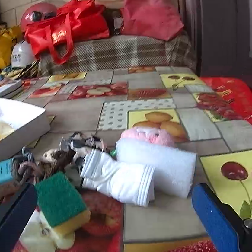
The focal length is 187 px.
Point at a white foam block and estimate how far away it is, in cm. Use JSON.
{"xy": [164, 164], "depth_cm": 18.1}
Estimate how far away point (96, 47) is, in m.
0.764
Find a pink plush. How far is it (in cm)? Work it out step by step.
Pixel: (148, 135)
Endpoints: (125, 130), (173, 139)
Size in the image = √((173 − 125)² + (139 − 130)²) = 49 px
True size ≈ 6.5 cm
Depth = focal length × true size / size in the image = 187 × 6.5 / 49 = 24.8 cm
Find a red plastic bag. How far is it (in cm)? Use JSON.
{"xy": [237, 101], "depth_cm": 57.9}
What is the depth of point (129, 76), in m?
0.601
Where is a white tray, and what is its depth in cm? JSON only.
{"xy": [20, 131], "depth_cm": 28.4}
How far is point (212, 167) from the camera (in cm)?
21.8
